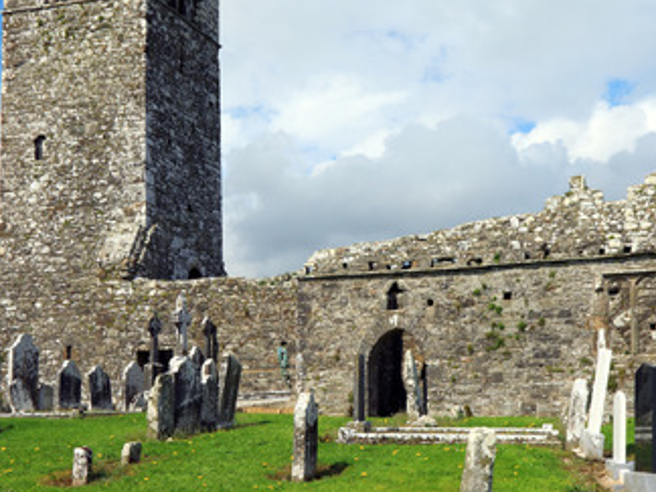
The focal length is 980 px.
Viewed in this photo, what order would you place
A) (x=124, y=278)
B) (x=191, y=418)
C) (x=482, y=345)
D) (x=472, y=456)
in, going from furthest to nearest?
(x=124, y=278) > (x=482, y=345) > (x=191, y=418) > (x=472, y=456)

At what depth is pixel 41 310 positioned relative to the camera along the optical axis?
108ft

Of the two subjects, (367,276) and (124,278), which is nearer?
(367,276)

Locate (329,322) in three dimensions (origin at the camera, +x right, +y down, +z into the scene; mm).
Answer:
(39, 2010, 26113)

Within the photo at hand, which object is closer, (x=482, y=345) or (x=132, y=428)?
(x=132, y=428)

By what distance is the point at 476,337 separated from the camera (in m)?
24.0

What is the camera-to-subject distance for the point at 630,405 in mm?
22399

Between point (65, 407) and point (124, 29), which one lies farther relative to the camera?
point (124, 29)

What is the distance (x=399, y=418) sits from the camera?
73.2 ft

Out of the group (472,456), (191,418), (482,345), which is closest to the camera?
(472,456)

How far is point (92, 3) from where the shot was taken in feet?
109

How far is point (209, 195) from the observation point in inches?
1430

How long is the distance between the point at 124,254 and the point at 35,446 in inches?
609

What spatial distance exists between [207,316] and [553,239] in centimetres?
1033

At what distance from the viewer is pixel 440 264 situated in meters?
24.8

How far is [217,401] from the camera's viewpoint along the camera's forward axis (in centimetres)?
1893

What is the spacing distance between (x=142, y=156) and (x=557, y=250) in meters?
14.7

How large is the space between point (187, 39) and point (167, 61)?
6.92ft

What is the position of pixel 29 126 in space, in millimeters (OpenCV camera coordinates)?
(-10119, -4082, 33742)

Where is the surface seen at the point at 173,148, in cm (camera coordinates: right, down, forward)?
(-528, -334, 3378)

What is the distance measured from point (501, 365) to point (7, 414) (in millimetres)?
11843

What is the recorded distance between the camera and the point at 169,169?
110 feet

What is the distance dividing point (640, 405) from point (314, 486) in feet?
13.3
